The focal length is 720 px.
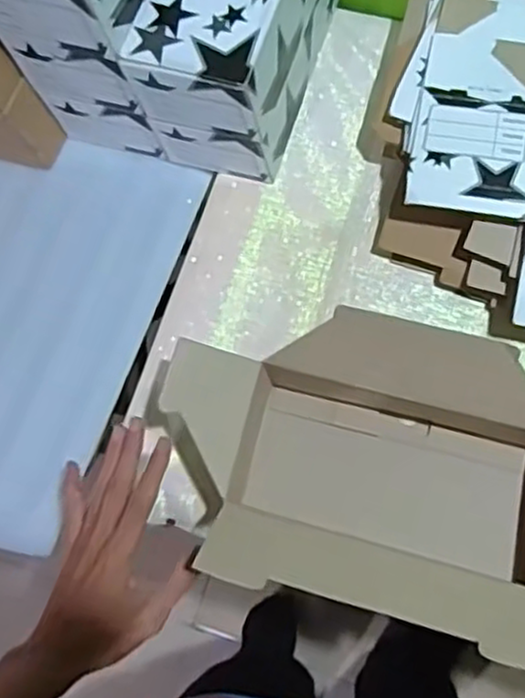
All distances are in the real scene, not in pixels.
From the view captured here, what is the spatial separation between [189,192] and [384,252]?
22.5cm

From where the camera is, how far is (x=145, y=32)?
619mm

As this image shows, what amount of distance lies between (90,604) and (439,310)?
0.412 metres

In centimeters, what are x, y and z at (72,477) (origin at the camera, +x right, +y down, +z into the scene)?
(-15.7, 10.5, 63.9)

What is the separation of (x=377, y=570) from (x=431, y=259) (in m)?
0.302

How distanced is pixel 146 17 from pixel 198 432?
0.370 m

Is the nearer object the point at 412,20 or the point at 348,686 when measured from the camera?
the point at 412,20

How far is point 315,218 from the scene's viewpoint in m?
0.762

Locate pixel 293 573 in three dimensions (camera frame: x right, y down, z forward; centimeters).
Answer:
(2.4, 16.2, 55.0)

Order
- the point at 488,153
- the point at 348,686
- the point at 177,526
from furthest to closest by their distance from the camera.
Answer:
1. the point at 348,686
2. the point at 177,526
3. the point at 488,153

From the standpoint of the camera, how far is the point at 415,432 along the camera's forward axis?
2.303 ft

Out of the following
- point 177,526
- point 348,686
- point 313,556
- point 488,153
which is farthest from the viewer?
point 348,686

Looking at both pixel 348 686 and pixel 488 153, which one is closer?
pixel 488 153

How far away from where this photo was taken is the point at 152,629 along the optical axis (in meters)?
0.572

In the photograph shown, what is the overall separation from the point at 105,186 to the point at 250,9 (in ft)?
0.886

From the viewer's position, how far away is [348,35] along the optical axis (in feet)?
2.653

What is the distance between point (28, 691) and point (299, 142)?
21.94 inches

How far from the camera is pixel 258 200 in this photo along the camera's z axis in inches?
30.43

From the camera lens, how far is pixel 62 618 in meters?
0.569

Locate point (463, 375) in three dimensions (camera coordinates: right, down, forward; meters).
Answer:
(0.198, 0.025, 0.695)

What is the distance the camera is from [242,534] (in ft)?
1.888

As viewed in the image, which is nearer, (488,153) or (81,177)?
(488,153)

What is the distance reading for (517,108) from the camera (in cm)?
64.4
